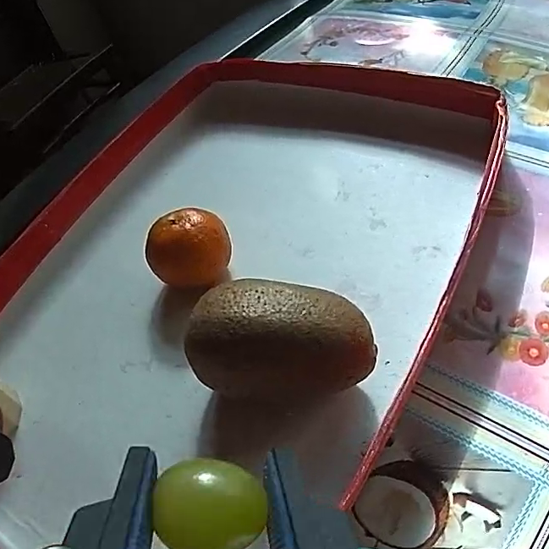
If pixels are streamed from the bottom row upward, does the kiwi located at <278, 337> arrive before the tangerine located at <188, 248>?

yes

Sweeping your eyes across from the right edge, would the tangerine located at <188, 248> be seen before or after the midpoint?

after

With only the camera's flash as light, would the kiwi located at <278, 337> receive more flash light than the green grape located at <209, 508>?

no

In image terms, which way, right or left, should the gripper shift to go from the tangerine located at <188, 248> over to the kiwi located at <278, 337>?

right

